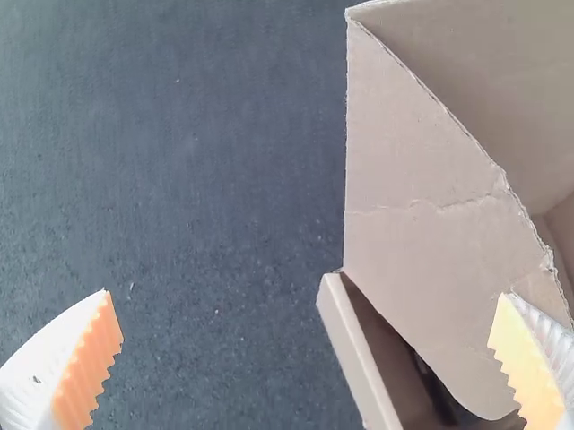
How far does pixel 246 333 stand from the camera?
27.9 cm

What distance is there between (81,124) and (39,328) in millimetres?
150

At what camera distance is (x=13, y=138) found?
0.316 meters

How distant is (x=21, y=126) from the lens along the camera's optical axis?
319mm

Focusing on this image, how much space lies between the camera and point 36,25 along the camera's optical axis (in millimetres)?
355

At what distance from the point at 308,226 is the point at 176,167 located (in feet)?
0.312

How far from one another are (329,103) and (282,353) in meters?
0.169

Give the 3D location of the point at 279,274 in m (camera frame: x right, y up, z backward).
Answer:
(-0.018, -0.030, -0.292)

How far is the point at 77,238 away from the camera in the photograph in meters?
0.292

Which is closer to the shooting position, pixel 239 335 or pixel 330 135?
pixel 239 335

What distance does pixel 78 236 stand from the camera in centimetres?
29.3

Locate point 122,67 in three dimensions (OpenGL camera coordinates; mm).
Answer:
(-143, 120, -338)

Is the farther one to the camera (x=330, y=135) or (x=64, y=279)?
(x=330, y=135)

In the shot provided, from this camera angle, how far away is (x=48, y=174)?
0.307 meters

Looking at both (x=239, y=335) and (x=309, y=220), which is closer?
(x=239, y=335)

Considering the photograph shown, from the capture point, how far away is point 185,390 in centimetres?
26.6

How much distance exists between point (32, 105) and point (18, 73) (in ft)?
0.157

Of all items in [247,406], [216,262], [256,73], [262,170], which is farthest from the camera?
[256,73]

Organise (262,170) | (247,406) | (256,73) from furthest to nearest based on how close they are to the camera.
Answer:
(256,73) > (262,170) > (247,406)

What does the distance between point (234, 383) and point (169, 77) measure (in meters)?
0.217

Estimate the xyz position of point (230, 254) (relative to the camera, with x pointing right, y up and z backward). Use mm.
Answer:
(-47, -19, -294)

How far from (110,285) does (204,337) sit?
6.9 centimetres

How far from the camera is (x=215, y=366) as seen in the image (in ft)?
0.892
